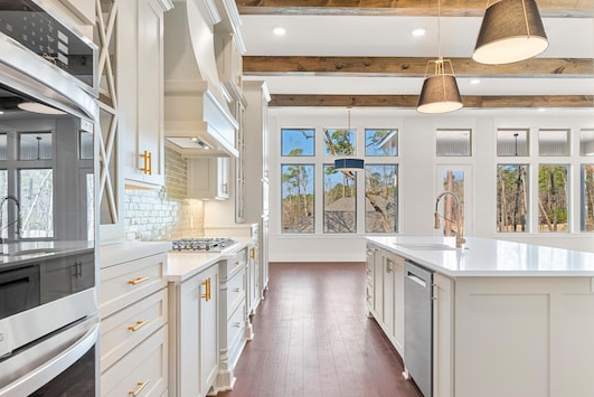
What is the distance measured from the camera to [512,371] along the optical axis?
1789 millimetres

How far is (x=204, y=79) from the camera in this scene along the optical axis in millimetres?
2448

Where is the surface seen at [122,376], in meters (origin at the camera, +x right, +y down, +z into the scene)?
(-0.59, 0.61, 1.33)

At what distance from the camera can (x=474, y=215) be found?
8.64 meters

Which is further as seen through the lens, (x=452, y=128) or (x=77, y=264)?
(x=452, y=128)

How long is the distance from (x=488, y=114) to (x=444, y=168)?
4.93 ft

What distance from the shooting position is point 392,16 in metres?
3.98

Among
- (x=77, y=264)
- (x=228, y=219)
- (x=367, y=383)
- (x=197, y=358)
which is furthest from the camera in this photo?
(x=228, y=219)

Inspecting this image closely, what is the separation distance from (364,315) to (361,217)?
477cm

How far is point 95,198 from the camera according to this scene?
105 cm

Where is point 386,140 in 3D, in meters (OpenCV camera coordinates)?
(2.09, -1.35, 8.88)

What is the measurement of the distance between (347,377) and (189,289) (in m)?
1.44

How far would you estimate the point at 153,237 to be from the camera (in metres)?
2.81

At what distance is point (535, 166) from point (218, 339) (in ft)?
28.5

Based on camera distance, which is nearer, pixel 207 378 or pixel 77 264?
pixel 77 264

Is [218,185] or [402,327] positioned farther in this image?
[218,185]

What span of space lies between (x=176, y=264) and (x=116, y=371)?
32.8 inches

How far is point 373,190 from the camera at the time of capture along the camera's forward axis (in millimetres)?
8898

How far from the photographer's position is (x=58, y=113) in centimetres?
87

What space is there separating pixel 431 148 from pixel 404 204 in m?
1.42

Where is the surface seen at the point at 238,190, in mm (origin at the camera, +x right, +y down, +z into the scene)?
(-678, -89, 4573)

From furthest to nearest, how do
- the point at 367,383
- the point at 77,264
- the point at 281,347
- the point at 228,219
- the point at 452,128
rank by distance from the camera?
the point at 452,128
the point at 228,219
the point at 281,347
the point at 367,383
the point at 77,264

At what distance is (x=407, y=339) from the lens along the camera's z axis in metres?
2.58
